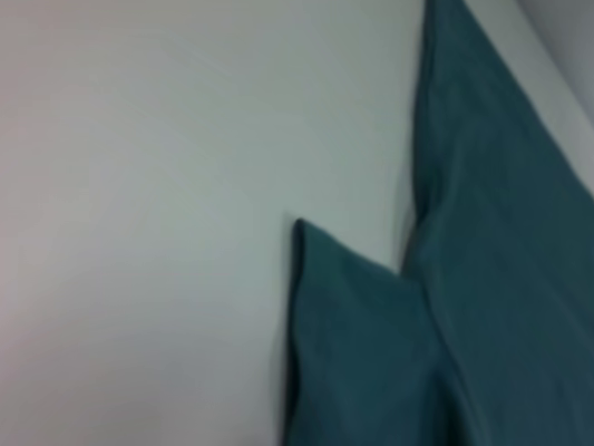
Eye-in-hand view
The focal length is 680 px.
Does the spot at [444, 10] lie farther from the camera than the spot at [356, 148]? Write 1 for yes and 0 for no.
1
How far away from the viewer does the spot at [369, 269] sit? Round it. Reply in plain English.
Somewhere near 29 centimeters.
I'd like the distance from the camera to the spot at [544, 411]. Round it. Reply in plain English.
Depth: 39 centimeters.
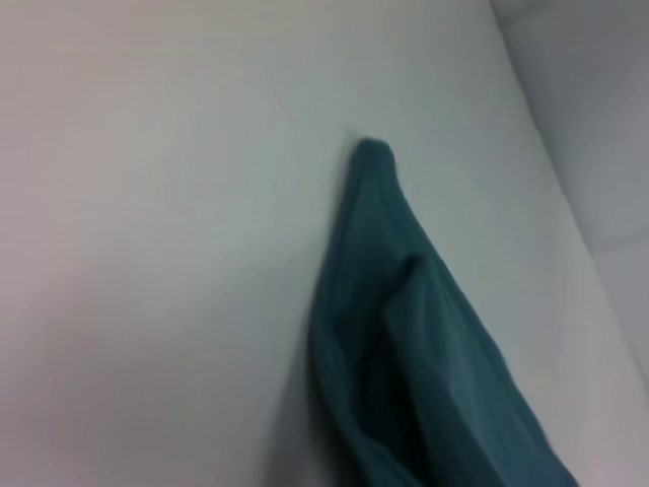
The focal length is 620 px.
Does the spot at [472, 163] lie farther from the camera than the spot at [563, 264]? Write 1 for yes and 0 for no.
0
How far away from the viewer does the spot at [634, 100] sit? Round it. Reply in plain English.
Somewhere near 85 centimeters.
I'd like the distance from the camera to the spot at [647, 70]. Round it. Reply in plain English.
Depth: 83 centimeters.
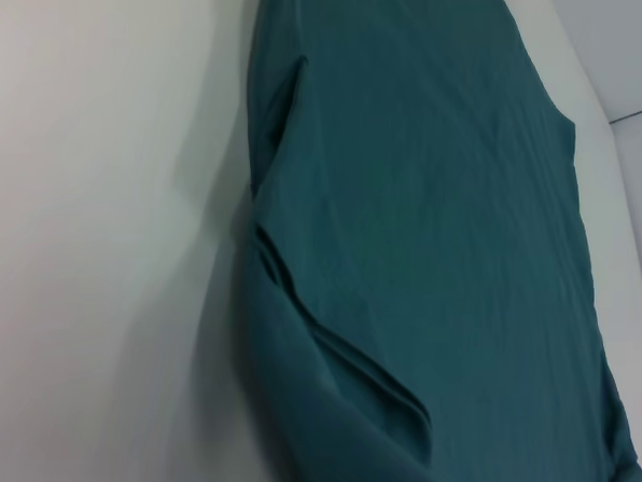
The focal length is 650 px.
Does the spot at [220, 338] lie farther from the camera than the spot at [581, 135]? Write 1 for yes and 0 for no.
0
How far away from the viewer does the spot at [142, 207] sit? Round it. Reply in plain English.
Somewhere near 20 centimeters.
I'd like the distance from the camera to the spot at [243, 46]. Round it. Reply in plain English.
Depth: 27 centimeters.
